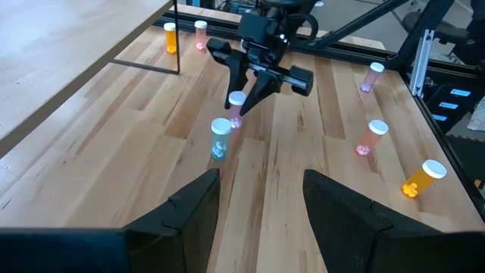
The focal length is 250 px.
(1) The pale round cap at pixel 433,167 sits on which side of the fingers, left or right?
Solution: right
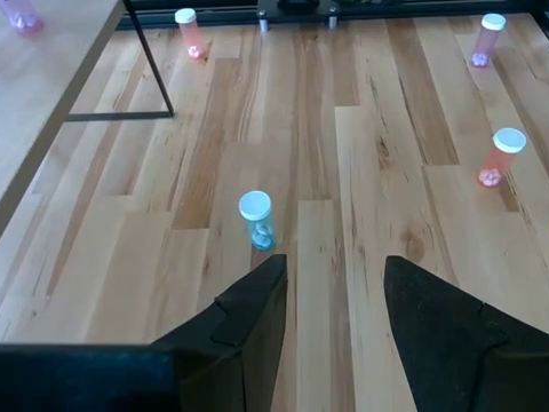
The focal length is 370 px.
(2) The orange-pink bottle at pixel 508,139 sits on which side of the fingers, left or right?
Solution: right
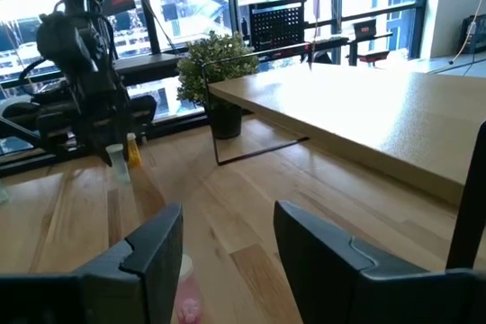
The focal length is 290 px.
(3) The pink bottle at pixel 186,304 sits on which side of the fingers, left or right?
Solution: left
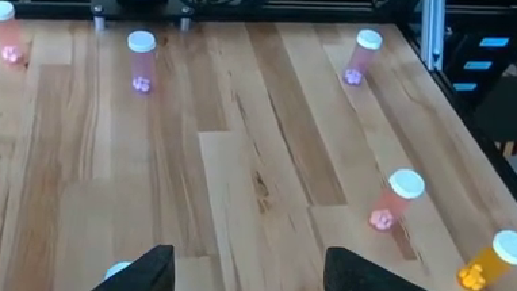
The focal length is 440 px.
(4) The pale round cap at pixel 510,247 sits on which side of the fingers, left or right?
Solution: right
